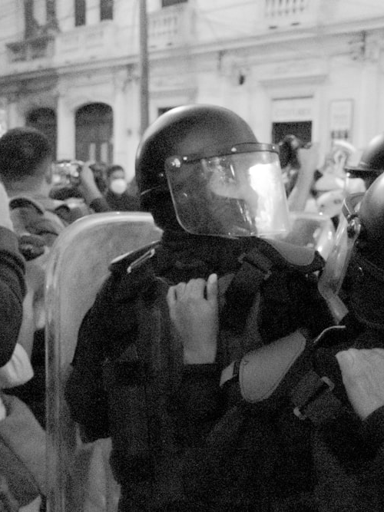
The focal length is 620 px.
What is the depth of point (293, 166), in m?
3.369
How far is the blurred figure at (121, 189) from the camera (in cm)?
489.3
